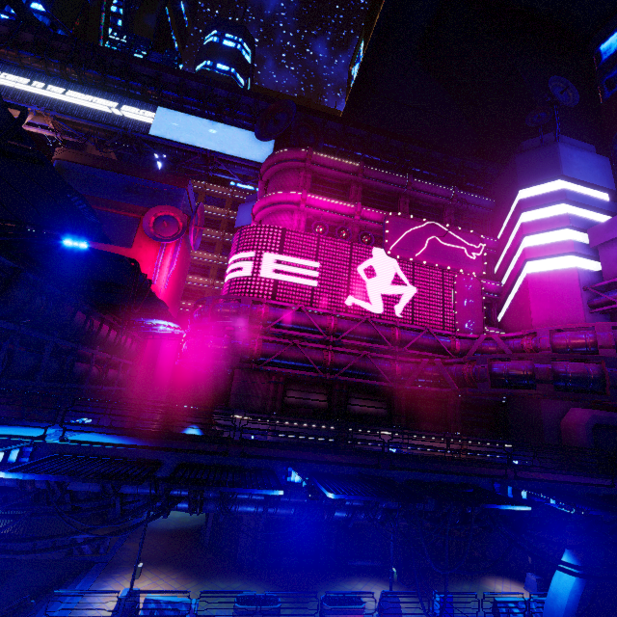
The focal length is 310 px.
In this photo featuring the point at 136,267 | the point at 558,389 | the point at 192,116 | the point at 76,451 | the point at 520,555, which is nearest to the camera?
the point at 76,451

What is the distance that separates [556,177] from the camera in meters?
27.8

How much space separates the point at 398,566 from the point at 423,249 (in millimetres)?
24120

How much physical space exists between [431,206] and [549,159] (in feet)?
35.0

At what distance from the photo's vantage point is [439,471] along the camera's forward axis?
1123 cm

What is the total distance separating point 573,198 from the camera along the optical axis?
2686 centimetres

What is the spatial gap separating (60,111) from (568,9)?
63088 millimetres

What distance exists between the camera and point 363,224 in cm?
2825

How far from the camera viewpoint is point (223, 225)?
186 ft

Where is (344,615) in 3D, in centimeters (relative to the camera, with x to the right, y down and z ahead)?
(181, 1536, 1543)

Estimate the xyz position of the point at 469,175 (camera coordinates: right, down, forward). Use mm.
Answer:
(21952, -18020, 41938)

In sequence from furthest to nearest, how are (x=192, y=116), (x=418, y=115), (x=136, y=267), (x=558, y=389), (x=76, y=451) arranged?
(x=418, y=115) > (x=192, y=116) > (x=558, y=389) > (x=136, y=267) > (x=76, y=451)

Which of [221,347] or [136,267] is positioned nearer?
[136,267]

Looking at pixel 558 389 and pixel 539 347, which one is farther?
pixel 539 347

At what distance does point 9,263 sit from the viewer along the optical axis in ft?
39.0

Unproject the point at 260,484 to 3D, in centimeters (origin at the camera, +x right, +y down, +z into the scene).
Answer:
(-166, 611, 1071)

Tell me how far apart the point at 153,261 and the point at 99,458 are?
25.6 metres

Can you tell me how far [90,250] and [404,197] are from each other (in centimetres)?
2738

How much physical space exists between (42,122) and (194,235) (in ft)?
62.8

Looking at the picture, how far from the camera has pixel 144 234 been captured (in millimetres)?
31422

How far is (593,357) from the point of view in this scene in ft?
51.2

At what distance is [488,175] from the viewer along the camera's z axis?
41.6 meters

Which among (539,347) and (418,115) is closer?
(539,347)
